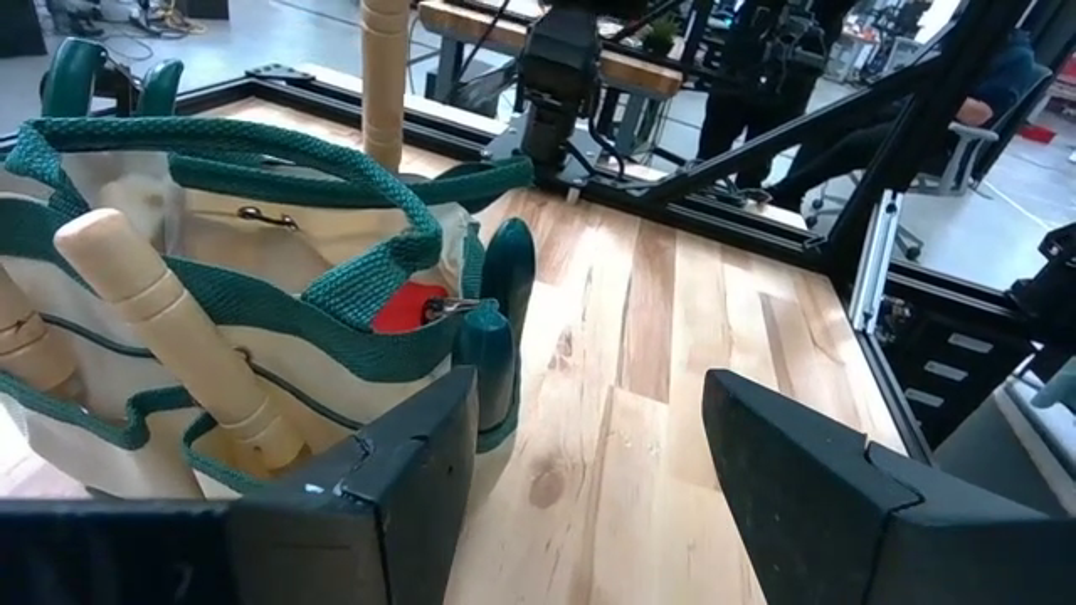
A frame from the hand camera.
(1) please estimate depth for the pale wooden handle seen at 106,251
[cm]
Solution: 12 cm
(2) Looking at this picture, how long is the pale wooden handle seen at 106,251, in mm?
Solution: 82 mm
